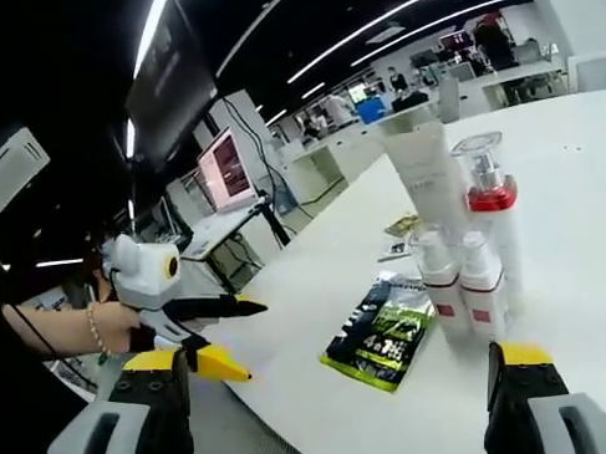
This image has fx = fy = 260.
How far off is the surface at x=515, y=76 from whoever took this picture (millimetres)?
1467
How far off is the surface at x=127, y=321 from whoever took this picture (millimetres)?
235
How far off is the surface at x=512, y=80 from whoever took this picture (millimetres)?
1415
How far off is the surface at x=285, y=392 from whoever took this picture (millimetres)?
273
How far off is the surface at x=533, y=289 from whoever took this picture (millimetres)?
184
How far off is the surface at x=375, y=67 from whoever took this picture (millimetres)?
4688
